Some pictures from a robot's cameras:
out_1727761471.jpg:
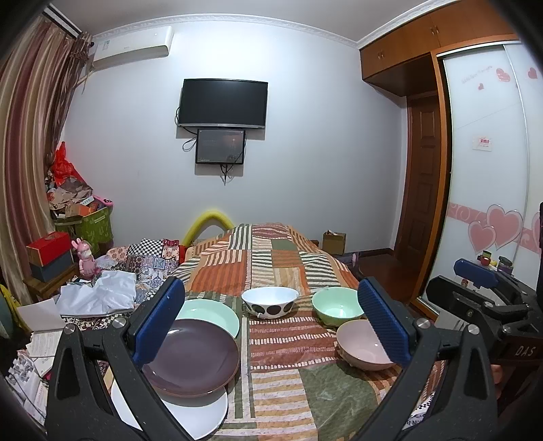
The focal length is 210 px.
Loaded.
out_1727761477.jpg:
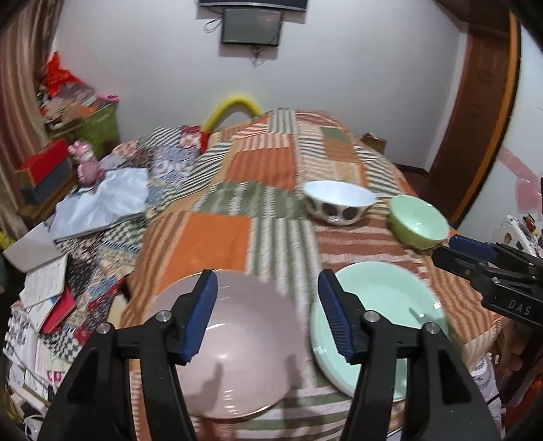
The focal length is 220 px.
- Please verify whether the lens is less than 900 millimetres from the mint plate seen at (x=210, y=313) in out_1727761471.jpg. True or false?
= true
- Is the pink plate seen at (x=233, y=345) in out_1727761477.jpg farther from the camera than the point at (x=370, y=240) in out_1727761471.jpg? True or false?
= false
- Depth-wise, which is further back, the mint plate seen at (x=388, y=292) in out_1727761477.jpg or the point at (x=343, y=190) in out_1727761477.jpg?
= point at (x=343, y=190) in out_1727761477.jpg
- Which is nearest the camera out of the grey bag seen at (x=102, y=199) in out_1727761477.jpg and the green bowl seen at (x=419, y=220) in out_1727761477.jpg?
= green bowl
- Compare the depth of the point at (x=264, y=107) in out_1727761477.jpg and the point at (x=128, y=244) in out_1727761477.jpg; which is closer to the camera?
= point at (x=128, y=244) in out_1727761477.jpg
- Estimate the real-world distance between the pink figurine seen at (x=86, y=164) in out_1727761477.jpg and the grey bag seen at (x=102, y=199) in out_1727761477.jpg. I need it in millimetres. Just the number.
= 294
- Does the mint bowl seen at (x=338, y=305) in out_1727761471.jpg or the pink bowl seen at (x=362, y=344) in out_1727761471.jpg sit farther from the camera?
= mint bowl
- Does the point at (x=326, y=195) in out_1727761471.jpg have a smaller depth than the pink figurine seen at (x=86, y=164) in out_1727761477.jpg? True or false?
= false
